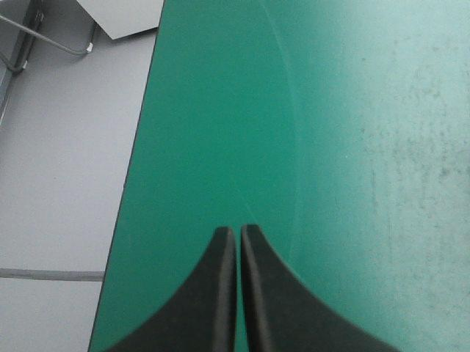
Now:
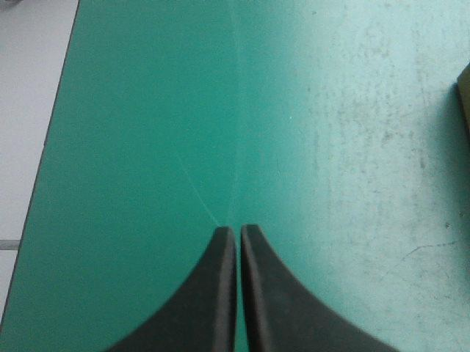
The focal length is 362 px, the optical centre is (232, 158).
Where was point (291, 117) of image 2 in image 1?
[346, 155]
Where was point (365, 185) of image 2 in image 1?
[425, 220]
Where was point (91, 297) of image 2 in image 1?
hidden
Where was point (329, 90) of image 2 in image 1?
[383, 129]
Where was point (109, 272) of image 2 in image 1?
hidden
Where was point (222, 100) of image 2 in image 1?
[280, 140]
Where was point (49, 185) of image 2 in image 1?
[126, 220]
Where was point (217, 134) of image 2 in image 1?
[276, 172]
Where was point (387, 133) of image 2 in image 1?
[444, 169]
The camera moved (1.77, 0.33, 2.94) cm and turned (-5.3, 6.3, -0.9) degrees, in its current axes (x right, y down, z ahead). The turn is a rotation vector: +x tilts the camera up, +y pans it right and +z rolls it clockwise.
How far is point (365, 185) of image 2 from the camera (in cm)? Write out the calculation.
Match in image 1: (425, 220)
Lens distortion: small
With the camera's turn undone = (425, 220) rotated by (5.3, -6.3, 0.9) degrees = (374, 186)
Disparity in x = 374 - 365 = 9 px, too small to triangulate
Depth ≈ 28.6 cm
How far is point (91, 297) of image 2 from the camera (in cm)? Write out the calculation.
Match in image 1: hidden, so can't triangulate
Depth ≈ 29.8 cm
